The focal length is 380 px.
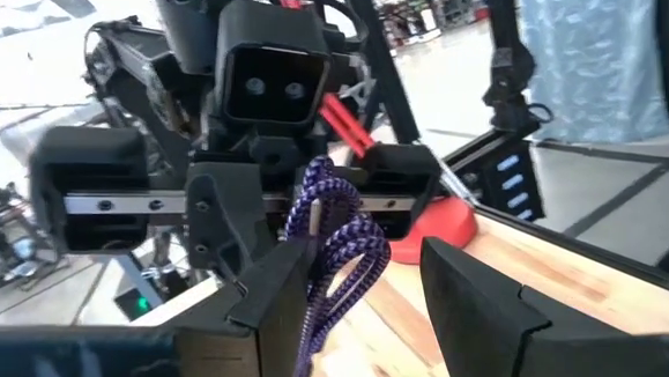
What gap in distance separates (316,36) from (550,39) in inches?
100.85

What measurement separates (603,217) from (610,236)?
15.0 centimetres

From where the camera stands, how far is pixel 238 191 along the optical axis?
0.523 ft

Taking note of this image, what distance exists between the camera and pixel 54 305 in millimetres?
3697

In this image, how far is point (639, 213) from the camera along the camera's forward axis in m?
1.67

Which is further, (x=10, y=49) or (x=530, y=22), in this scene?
(x=10, y=49)

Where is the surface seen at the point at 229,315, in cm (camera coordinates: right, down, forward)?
(-1.8, 2.1, 6.2)

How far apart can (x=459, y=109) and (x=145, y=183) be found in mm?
3745

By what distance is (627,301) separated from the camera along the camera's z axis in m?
0.36

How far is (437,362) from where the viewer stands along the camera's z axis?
1.260 feet

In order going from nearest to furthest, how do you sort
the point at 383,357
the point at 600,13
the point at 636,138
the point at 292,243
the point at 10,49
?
the point at 292,243 < the point at 383,357 < the point at 600,13 < the point at 636,138 < the point at 10,49

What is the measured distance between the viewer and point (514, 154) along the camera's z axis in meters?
0.75

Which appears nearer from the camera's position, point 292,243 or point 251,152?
point 292,243

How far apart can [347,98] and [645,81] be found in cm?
220.3

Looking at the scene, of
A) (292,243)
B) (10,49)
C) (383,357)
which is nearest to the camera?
(292,243)

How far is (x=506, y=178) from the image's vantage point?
0.75m

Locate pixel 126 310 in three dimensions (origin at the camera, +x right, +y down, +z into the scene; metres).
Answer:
(-1.071, 0.628, 1.901)

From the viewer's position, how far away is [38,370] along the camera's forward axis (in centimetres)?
3.4

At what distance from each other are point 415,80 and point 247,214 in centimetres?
531.1

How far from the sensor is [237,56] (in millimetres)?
157

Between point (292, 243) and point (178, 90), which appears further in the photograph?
point (178, 90)

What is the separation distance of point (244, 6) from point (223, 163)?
7.1 cm

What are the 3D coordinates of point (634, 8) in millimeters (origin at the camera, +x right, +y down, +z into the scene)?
(1484, -888, 1839)
